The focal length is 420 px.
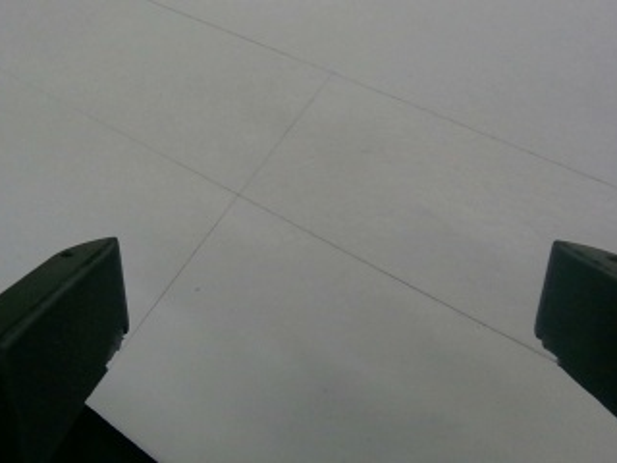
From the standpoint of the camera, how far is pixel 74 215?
19.7cm

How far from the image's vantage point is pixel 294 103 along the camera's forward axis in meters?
0.227

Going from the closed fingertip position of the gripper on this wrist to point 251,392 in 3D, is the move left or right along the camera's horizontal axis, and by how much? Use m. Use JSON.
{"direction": "left", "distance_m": 0.026}

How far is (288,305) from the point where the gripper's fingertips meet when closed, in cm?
7.0

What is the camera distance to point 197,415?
0.519 ft

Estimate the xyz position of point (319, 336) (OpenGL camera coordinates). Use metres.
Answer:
(0.004, -0.043, -0.171)

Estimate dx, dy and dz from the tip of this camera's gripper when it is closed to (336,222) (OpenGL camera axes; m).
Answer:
(0.009, 0.012, -0.082)

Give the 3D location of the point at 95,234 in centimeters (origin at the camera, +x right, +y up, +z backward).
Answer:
(-10.1, -0.1, -19.3)

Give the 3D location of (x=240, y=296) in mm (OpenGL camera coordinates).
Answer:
(-30, -28, -179)

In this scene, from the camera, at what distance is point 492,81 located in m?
0.232

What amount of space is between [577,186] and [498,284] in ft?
0.221

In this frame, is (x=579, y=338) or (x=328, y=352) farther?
(x=328, y=352)

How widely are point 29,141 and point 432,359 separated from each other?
0.228 meters

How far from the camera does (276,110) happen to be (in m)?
0.225

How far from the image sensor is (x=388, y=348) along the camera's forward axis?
0.169 metres

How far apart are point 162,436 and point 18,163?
0.160 m

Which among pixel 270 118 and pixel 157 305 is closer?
pixel 157 305

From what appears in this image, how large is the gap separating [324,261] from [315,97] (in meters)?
0.096

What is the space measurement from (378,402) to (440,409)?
0.023m

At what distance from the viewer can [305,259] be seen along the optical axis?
186 millimetres

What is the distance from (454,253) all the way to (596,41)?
0.546ft

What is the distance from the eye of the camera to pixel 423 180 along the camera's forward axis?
0.204 m

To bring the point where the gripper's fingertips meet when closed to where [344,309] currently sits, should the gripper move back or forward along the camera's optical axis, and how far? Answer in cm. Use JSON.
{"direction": "forward", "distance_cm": 6.4}

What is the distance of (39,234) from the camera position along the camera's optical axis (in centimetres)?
19.3

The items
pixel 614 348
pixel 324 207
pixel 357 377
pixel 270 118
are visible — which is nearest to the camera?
pixel 614 348

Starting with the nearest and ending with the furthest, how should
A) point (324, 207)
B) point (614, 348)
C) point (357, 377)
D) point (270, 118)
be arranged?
point (614, 348) → point (357, 377) → point (324, 207) → point (270, 118)

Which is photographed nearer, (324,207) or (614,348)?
(614,348)
